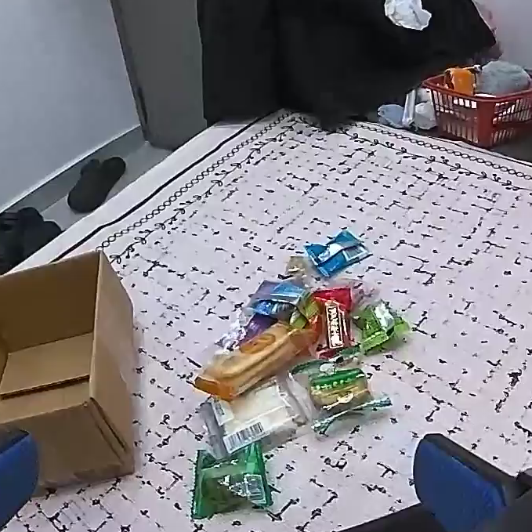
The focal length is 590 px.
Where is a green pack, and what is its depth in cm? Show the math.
Position in the image: (232, 481)
Edges: (193, 485), (266, 476)
Apparent size = √((266 − 193)² + (485 − 476)²) = 74 px
Actual size ≈ 5.2 cm
Distance = focal length × actual size / apparent size = 590 × 5.2 / 74 = 41.5 cm
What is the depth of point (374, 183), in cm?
68.4
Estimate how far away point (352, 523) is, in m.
0.36
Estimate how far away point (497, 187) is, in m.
0.63
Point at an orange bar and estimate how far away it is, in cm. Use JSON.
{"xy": [255, 363], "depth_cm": 45.4}
